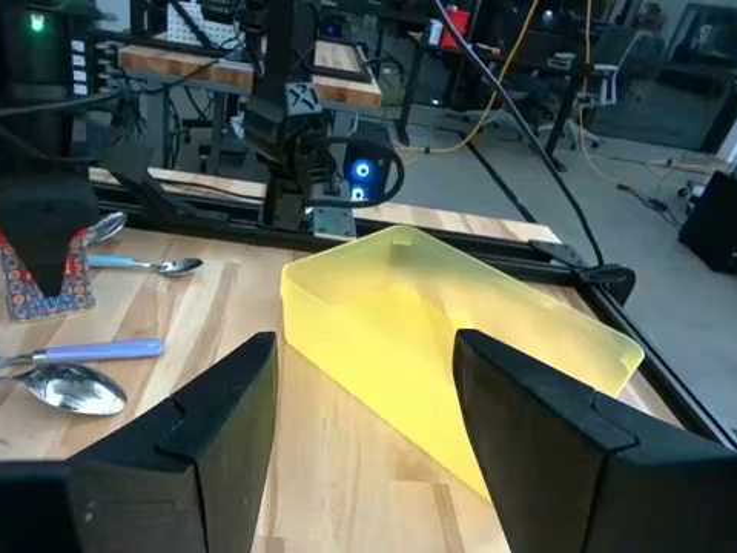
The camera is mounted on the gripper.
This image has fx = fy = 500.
Q: Order the point at <310, 225> and the point at <234, 404> by distance to the camera: which is closest? Use a full sentence.
A: Weighing the point at <310, 225> against the point at <234, 404> for camera distance, the nearer is the point at <234, 404>.
Q: How far would I have to move to get from the point at <544, 45> to the point at <234, 404> in a straight line? Use a full sentence.
A: The point at <544, 45> and the point at <234, 404> are 4539 millimeters apart.
Q: the depth at the point at <418, 430>? Use a full sentence.
A: The picture puts the point at <418, 430> at a depth of 362 millimeters.
Q: For this image, determine the depth of the point at <367, 312>. Use a full sentence.
A: From the viewpoint of this photo, the point at <367, 312> is 504 millimeters away.
Q: How far does the camera sit from the point at <399, 80>? Tell me briefly.
A: The depth at the point at <399, 80> is 4514 millimeters.
Q: please estimate depth for the point at <544, 45>
Use a full sentence.
A: The z-distance from the camera to the point at <544, 45> is 3993 millimeters.
Q: Are the camera and the point at <680, 108> more than 2400 millimeters apart? (Y/N)
A: Y
